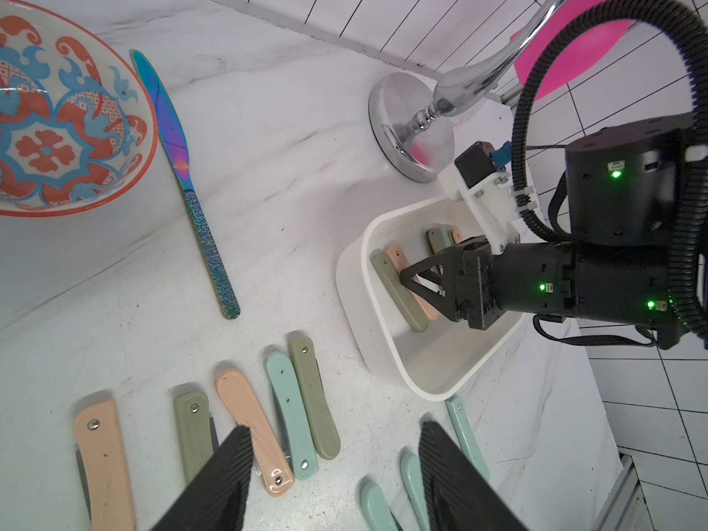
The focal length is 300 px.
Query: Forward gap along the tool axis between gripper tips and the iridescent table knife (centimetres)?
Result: 19.1cm
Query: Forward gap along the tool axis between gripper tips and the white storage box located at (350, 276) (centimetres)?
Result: 17.4cm
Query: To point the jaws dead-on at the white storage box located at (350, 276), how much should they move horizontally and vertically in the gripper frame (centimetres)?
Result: 2.3cm to the right, 4.1cm down
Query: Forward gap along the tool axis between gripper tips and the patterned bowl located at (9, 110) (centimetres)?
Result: 14.9cm
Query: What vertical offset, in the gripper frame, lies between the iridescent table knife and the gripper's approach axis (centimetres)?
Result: 4.0cm up
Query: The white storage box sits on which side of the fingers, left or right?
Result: right
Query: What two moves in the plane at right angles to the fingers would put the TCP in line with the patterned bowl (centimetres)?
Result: 20.0cm to the left, 8.6cm up
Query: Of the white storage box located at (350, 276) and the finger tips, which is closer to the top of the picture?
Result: the white storage box located at (350, 276)
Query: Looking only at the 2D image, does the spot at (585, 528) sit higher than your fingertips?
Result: no
